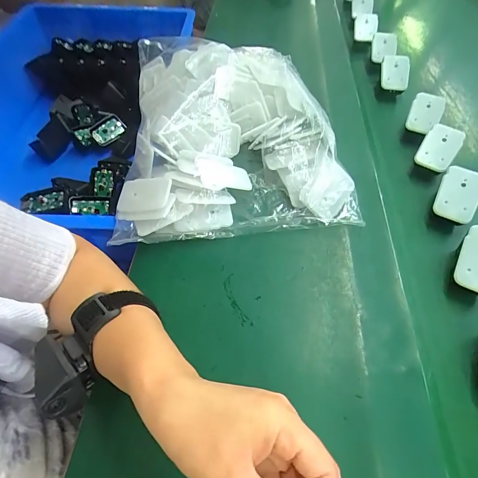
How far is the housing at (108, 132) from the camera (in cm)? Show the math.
Edges: (94, 141), (121, 120)
True size ≈ 7.0 cm
Apparent size = √((121 - 94)² + (141 - 120)²) = 34 px
Focal length ≈ 310 px
Distance = focal length · true size / apparent size = 310 · 7.0 / 34 = 63.8 cm
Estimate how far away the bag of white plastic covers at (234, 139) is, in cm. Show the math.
Edges: (116, 208), (360, 208)
True size ≈ 33.7 cm
Apparent size = 360 - 116 = 244 px
Distance = focal length · true size / apparent size = 310 · 33.7 / 244 = 42.8 cm
